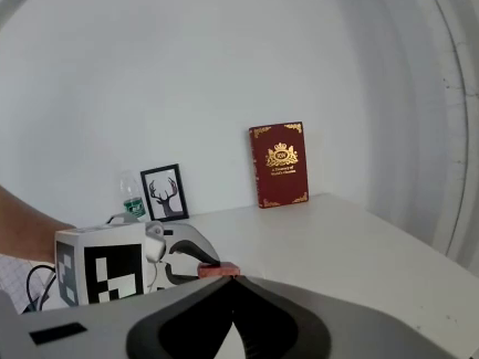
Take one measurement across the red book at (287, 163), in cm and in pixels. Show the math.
Actual size ≈ 17.3 cm
Edge pixels: (254, 167), (306, 162)
Size in the image = √((306 − 254)² + (167 − 162)²) = 52 px
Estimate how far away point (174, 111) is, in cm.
51.0
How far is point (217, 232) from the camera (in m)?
0.438
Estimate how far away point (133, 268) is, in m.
0.116
